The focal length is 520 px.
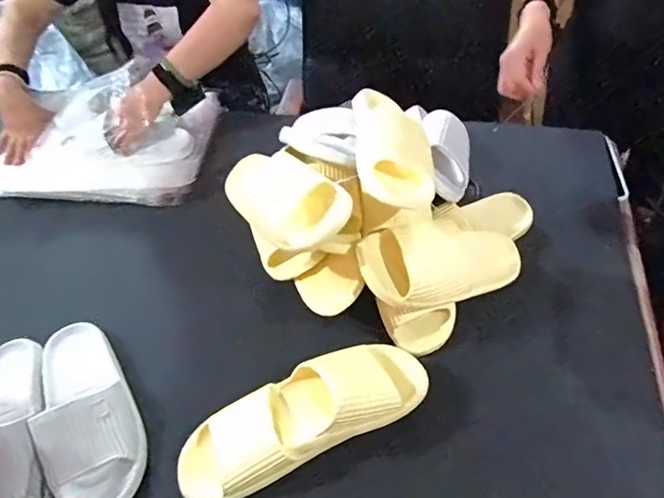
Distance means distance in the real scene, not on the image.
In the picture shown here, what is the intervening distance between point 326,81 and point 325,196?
771 millimetres

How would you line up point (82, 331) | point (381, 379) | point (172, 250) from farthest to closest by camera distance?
point (172, 250)
point (82, 331)
point (381, 379)

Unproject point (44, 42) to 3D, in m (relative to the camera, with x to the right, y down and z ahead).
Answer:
(-1.246, -0.896, 2.220)

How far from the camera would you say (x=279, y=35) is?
231.7 centimetres

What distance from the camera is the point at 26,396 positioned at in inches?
26.45

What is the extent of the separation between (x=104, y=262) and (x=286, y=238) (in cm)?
56.2

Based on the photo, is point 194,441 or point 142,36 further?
point 142,36

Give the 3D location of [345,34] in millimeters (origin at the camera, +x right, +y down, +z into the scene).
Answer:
(33, -525, 1261)

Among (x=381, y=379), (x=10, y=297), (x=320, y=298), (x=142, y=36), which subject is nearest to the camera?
(x=381, y=379)

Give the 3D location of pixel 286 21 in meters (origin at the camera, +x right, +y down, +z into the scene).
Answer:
(-0.208, -1.039, 2.353)

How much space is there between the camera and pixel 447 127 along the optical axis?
75.5 cm

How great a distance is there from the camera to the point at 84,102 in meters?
1.044

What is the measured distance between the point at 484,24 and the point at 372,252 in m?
0.816

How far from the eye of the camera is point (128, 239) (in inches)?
40.69

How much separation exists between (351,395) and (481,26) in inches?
38.20

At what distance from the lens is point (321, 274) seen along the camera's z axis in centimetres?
70.7

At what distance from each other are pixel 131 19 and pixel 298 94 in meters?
0.417

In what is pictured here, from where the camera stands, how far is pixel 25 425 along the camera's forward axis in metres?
0.614

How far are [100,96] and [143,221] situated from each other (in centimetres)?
26.2

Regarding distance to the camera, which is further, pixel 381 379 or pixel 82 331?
pixel 82 331

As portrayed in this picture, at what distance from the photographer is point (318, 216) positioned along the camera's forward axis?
62.0 cm

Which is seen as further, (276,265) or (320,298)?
(276,265)

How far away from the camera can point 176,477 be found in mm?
618
